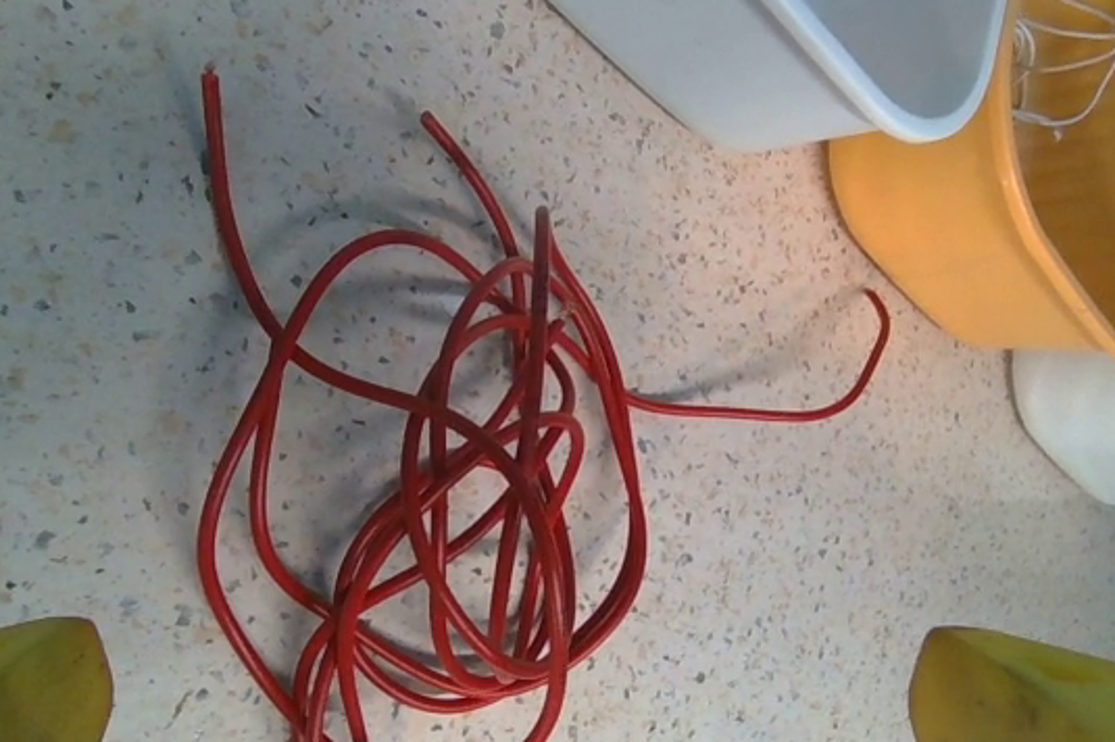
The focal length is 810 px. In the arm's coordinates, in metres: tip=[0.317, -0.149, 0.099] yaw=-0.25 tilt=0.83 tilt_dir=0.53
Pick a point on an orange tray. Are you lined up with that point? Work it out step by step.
Orange tray: at (955, 226)
Spot straight below the gripper: (240, 565)
Error right in the picture ≈ 0.207 m
Error up in the picture ≈ 0.092 m
Picture right, in the arm's axes = (cos(yaw), sin(yaw)) = (cos(-0.25), sin(-0.25)) = (0.969, -0.247)
Picture up, in the arm's axes = (-sin(yaw), cos(yaw)) = (0.247, 0.969)
Move = error right × picture right + error up × picture up = 0.207 × (0.969, -0.247) + 0.092 × (0.247, 0.969) = (0.223, 0.038) m
Goal = tip + move = (0.317, -0.149) + (0.223, 0.038) = (0.540, -0.111) m
Length of the move = √(0.223² + 0.038²) = 0.226 m
Lined up (within 0.02 m)? 0.226 ≥ 0.02, so no
